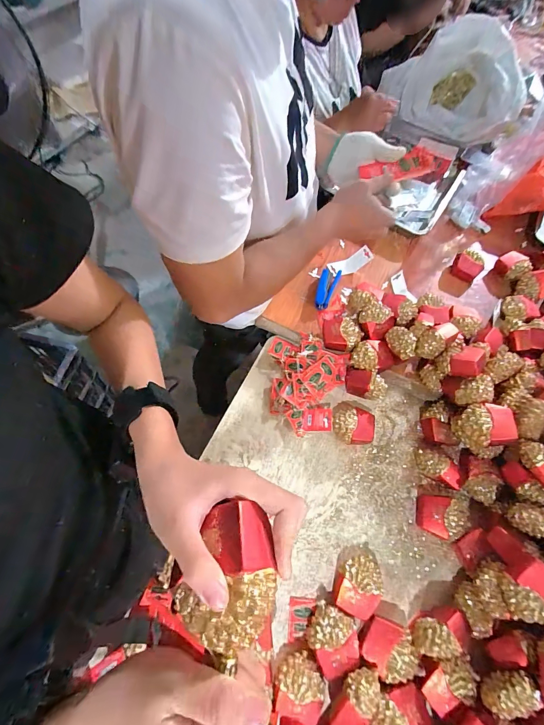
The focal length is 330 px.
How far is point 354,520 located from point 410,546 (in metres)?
0.11

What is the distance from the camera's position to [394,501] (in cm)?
60.7

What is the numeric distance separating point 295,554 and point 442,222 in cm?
94.3

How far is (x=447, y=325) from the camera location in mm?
652

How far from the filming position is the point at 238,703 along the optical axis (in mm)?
186

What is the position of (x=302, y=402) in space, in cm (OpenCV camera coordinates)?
(6.5, 8.2, 67.6)

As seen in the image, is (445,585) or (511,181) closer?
(445,585)

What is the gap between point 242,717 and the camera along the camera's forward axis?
0.596 feet

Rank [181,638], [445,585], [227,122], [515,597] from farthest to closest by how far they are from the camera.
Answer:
[445,585] > [515,597] > [227,122] > [181,638]

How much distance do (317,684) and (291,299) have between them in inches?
27.39

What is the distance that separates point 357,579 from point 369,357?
15.19 inches

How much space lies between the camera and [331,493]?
61.1cm

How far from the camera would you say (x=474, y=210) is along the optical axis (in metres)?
0.93

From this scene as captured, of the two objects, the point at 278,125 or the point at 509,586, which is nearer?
the point at 278,125

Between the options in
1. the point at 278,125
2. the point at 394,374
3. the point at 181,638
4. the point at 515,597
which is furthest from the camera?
the point at 394,374

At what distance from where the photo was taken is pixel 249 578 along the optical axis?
7.83 inches

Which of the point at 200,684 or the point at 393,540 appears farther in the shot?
the point at 393,540

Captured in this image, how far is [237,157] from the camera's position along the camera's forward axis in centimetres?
31.6

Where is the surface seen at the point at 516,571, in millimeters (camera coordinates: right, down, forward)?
(355, 303, 466)

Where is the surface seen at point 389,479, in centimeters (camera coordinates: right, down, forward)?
(22.5, 22.2, 62.2)

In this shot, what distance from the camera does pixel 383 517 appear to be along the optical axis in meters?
0.60

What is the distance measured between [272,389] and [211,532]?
45.3 cm

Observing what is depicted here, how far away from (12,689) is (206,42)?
1.541 ft
